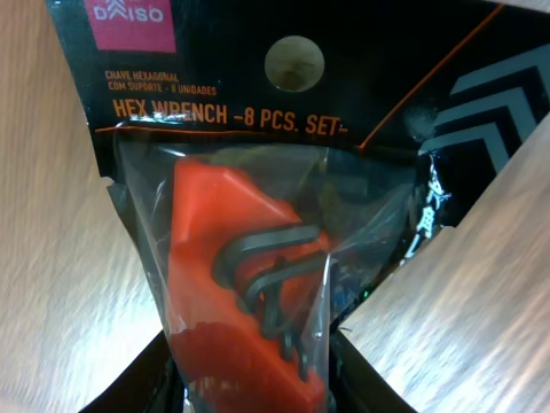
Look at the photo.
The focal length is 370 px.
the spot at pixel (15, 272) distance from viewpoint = 5.4in
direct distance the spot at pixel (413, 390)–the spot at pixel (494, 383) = 1.1in
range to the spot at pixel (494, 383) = 5.2in
